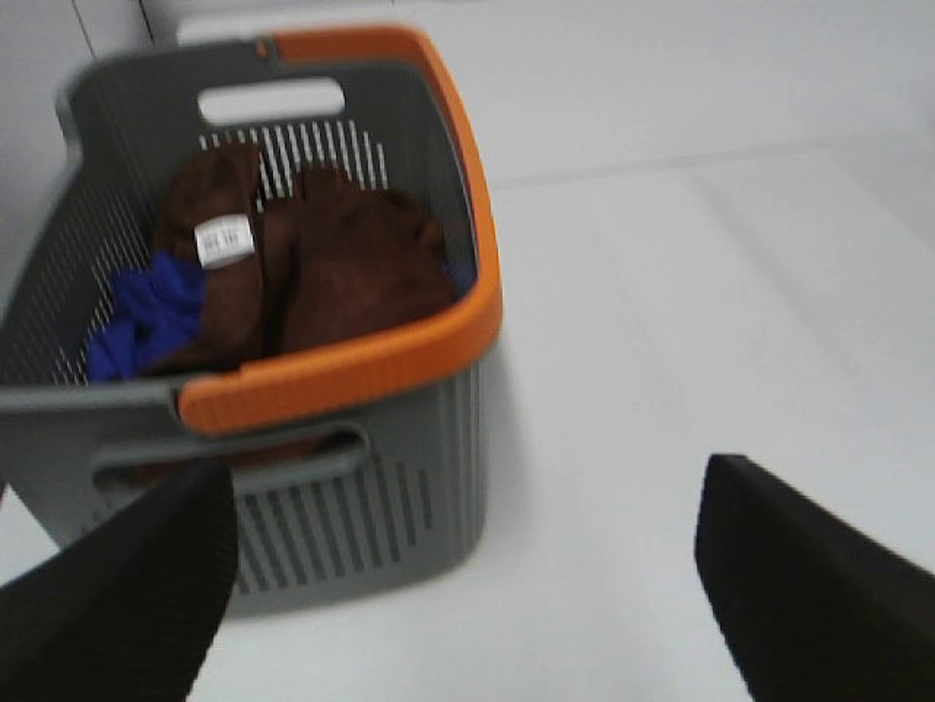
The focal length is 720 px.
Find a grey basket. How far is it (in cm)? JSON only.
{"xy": [377, 511], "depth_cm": 37.0}
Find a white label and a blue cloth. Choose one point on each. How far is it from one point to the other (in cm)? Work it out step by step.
White label: pixel (222, 237), depth ≈ 45.8 cm
Blue cloth: pixel (157, 300), depth ≈ 49.4 cm
Offset across the image ≈ 6.9 cm
Depth offset = 49.4 - 45.8 = 3.6 cm
Straight-line distance = √(offset across the image² + depth offset²) = √(6.9² + 3.6²) = 7.8 cm
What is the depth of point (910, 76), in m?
0.920
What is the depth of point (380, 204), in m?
0.569
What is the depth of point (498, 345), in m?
0.583
